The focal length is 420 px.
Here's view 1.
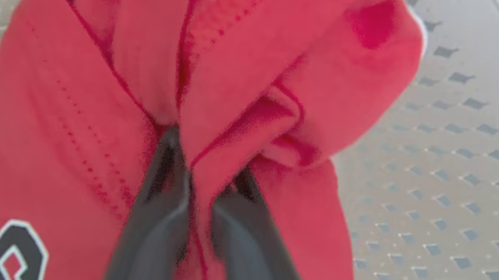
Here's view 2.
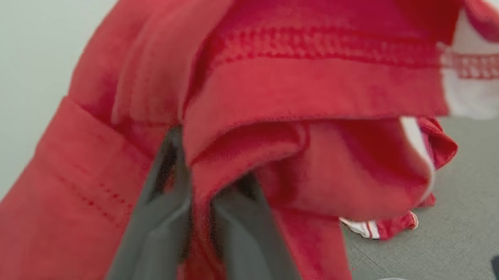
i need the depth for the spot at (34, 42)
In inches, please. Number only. 19.1
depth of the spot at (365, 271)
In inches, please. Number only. 19.4
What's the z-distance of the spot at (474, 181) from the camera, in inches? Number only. 25.7
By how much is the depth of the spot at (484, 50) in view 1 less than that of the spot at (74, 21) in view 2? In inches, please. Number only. 14.1
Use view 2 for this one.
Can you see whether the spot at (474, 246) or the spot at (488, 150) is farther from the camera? spot at (488, 150)
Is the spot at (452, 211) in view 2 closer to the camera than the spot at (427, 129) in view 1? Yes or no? No.
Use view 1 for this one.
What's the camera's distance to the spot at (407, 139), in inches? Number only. 7.8
